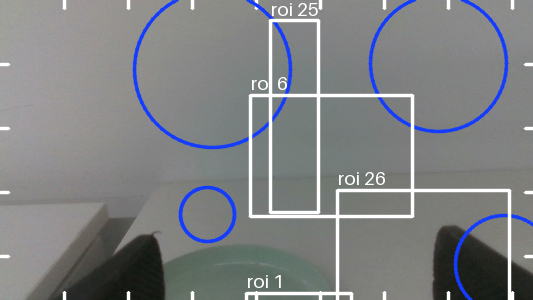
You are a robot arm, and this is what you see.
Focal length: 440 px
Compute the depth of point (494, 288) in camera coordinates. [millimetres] 86 mm.
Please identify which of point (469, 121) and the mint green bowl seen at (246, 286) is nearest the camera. The mint green bowl seen at (246, 286).
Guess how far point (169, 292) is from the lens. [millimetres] 426 mm.
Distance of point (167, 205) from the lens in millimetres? 606 mm.
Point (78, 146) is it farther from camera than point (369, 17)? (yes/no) Yes.
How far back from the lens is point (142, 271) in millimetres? 104 mm.
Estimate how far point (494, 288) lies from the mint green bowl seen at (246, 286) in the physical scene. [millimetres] 359 mm.
